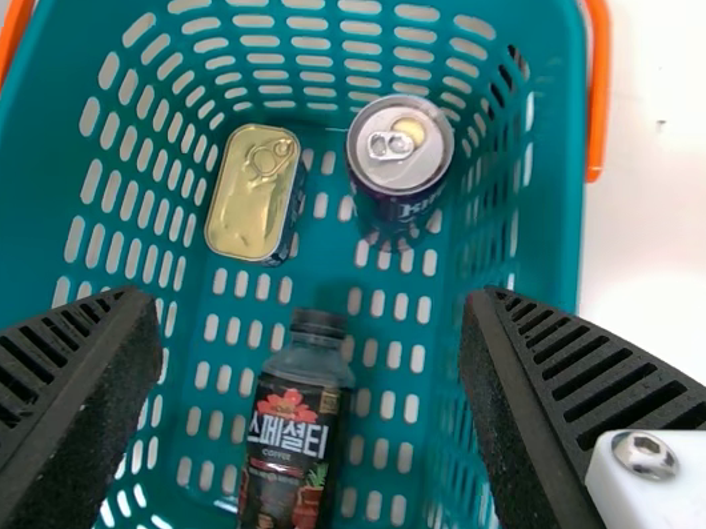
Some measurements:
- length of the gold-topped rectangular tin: 10.2 cm.
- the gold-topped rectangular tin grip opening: 5.8 cm.
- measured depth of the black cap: 35.1 cm.
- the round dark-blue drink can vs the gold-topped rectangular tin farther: The gold-topped rectangular tin.
